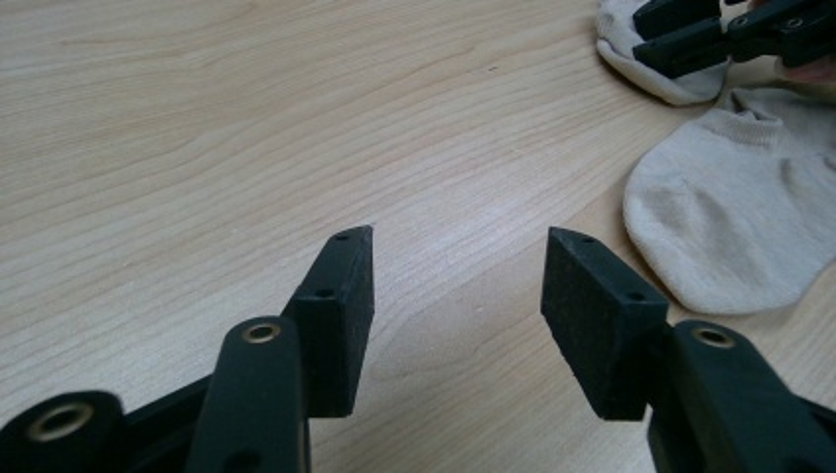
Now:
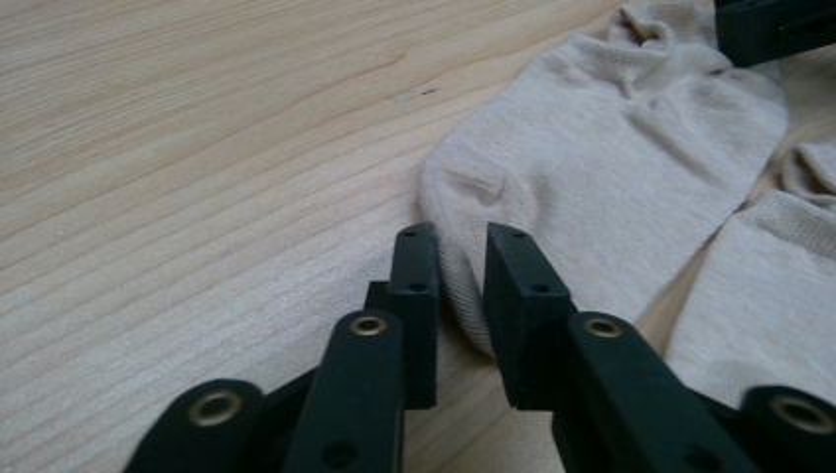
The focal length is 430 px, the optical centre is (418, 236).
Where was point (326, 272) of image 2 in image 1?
[449, 160]
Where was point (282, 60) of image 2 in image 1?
[397, 48]
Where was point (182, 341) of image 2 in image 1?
[376, 190]
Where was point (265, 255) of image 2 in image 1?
[412, 151]
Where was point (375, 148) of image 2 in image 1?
[466, 98]
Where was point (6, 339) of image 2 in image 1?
[280, 186]
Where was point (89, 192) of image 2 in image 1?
[301, 117]
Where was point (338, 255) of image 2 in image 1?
[454, 152]
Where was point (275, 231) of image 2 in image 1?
[415, 139]
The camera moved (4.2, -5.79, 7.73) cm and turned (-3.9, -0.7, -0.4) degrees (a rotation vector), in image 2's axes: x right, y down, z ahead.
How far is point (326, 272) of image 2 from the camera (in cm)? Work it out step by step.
Match in image 1: (449, 160)
Lens distortion: small
With the camera's turn undone = (449, 160) rotated by (3.9, 0.7, 0.4) degrees = (455, 130)
Parallax in y = 130 - 272 = -142 px
Pixels from centre = 130 - 236 = -106 px
Depth = (focal length × move down - pixels from centre × move ahead) / parallax = (430 × (-5.79) - (-106) × 7.73) / (-142) = (-2489.7 - (-819.38)) / (-142) = -1670.32 / (-142) = 11.8 cm
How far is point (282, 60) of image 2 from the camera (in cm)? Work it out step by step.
Match in image 1: (397, 48)
Lens distortion: small
With the camera's turn undone = (397, 48) rotated by (3.9, 0.7, 0.4) degrees = (403, 12)
Parallax in x = 403 - 282 = 121 px
Pixels from centre = 403 - 418 = -15 px
Depth = (focal length × move right - pixels from centre × move ahead) / parallax = (430 × 4.2 - (-15) × 7.73) / 121 = (1806 - (-115.95)) / 121 = 1921.95 / 121 = 15.9 cm
